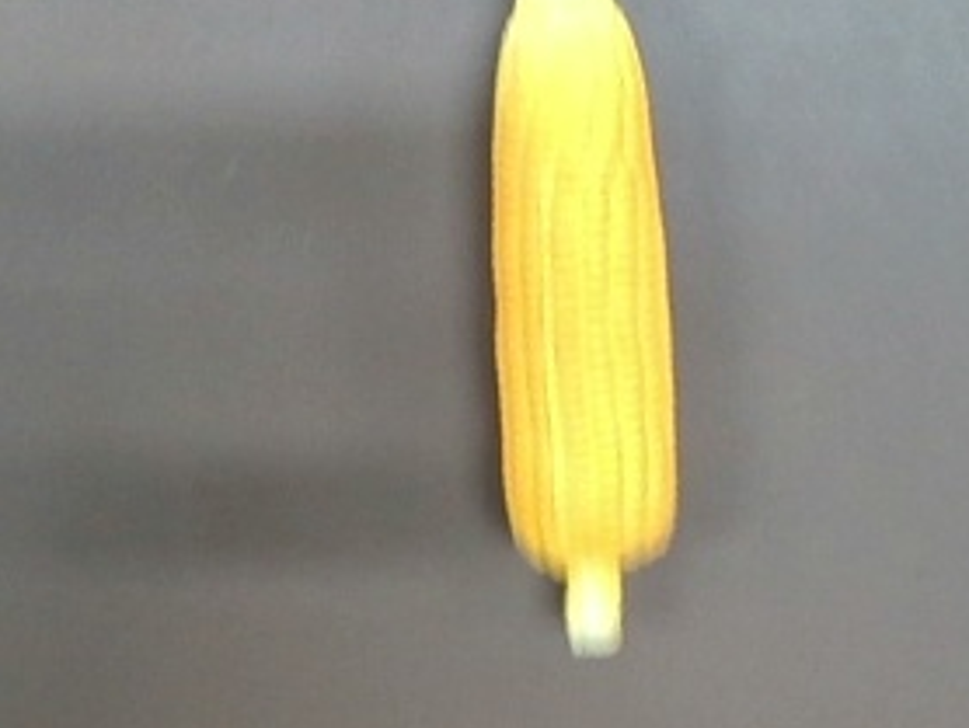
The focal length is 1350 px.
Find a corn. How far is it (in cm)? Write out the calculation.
Pixel: (587, 343)
Endpoints: (497, 278), (664, 272)
Span in pixels = √((664 - 497)² + (278 - 272)²) = 167 px
Actual span ≈ 4.5 cm
Depth = focal length × actual span / span in pixels = 1350 × 4.5 / 167 = 36.4 cm
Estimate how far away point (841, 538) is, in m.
0.421
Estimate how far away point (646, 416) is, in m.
0.373
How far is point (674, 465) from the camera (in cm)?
38.6
